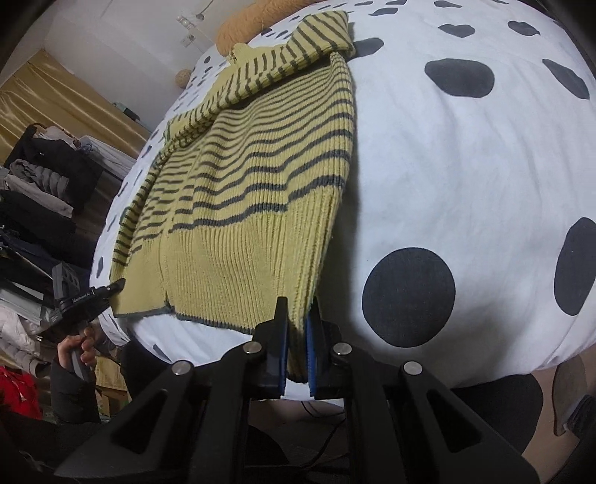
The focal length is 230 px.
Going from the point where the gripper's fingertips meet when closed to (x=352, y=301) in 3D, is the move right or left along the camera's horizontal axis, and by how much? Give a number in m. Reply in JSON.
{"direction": "right", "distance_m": 0.029}

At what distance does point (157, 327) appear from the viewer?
257mm

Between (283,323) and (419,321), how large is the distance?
2.73 inches

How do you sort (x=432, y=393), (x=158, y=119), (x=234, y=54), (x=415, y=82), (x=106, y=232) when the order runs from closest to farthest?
(x=432, y=393), (x=415, y=82), (x=234, y=54), (x=106, y=232), (x=158, y=119)

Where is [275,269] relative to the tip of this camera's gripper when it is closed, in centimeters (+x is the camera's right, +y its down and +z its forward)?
(-1.3, -2.3, 0.5)

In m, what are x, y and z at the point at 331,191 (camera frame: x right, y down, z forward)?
(0.019, -0.029, 0.119)

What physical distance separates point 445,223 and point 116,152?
1837 mm

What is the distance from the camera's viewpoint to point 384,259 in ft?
0.375

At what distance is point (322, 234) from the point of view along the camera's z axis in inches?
4.51

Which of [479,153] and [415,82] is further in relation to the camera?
[415,82]

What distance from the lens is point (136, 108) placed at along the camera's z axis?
4.961ft

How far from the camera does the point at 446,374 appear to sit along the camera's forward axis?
9.1 cm

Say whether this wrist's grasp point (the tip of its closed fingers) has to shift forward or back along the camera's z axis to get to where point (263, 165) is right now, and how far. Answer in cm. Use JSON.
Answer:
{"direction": "forward", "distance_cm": 3.8}

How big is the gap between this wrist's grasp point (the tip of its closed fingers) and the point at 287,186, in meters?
0.077

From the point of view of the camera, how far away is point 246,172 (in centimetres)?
17.7

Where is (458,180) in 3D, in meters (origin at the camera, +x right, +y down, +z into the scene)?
(0.086, -0.035, 0.096)

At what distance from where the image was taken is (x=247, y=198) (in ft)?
0.536

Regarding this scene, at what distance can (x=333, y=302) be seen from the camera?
12.3 cm

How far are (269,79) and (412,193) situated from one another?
0.240 meters

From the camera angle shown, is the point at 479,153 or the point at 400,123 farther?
the point at 400,123

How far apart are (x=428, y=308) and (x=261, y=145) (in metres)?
0.172

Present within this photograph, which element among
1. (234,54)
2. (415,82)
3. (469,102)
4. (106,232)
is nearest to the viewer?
(469,102)

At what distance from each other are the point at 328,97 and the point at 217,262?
0.157 m

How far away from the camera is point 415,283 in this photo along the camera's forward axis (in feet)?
0.345

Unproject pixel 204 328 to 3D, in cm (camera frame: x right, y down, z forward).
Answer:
(-8.8, 8.0, 19.9)

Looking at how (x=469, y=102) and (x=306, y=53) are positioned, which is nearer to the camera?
(x=469, y=102)

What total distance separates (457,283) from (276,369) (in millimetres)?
94
